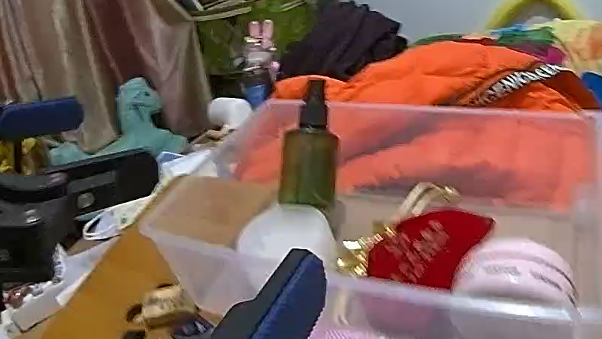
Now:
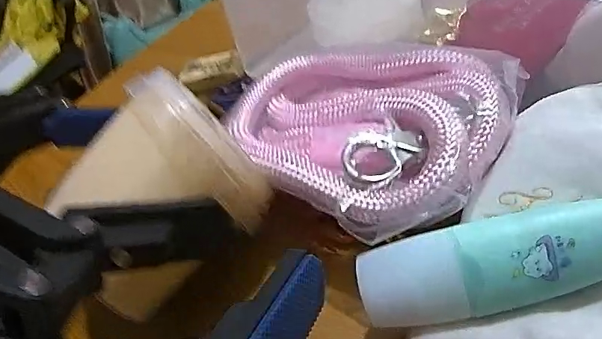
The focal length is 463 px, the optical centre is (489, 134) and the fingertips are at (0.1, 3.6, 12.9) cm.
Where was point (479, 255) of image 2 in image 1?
out of view
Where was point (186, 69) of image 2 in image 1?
[146, 303]
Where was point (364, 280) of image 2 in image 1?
out of view
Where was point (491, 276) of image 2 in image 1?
out of view
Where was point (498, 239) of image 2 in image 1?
out of view
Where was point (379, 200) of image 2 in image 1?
out of view
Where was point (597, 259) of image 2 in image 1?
out of view
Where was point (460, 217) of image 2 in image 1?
out of view
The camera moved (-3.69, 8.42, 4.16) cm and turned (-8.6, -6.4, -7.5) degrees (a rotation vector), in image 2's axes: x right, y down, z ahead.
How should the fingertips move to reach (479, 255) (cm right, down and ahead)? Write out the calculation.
In image 1: out of view, so can't triangulate
Depth by eye ~ 11.5 cm
Right of the camera = (x - centre x) * depth / focal length = (479 - 489) * 11.5 / 463 = -0.2 cm
Down from the camera = (y - centre y) * depth / focal length = (255 - 134) * 11.5 / 463 = 3.0 cm
From the fingertips = (right, down, depth) - fingertips = (-0.2, 3.0, 11.5) - (0.1, 3.6, 12.9) = (-0.3, -0.6, -1.4) cm
Between the fingers? yes
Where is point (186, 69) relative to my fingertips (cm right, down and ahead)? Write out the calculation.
In image 1: (146, 303)
Lens distortion: too large to triangulate
Depth by eye ~ 22.6 cm
Right of the camera ~ -17.6 cm
Down from the camera ~ -3.7 cm
From the fingertips = (right, down, depth) - fingertips = (-17.6, -3.7, 22.6) - (0.1, 3.6, 12.9) = (-17.7, -7.3, 9.7) cm
Between the fingers? no
